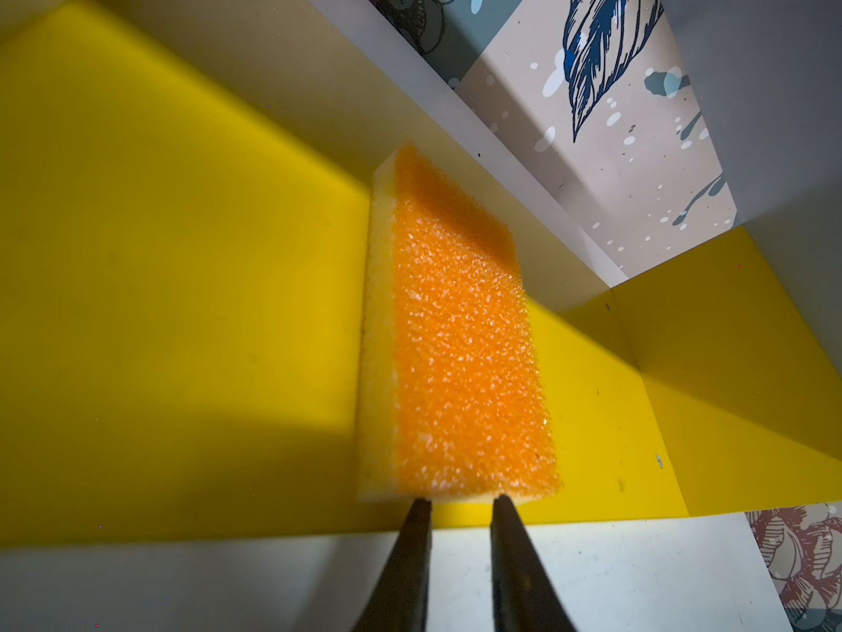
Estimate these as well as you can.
A puck slides from the yellow bottom board at (x=162, y=238) horizontally toward the right border of the image. Will it go over the image's central vertical line?
Yes

Where should a highlight box go to cover the yellow bottom board at (x=162, y=238), left or right?
Left

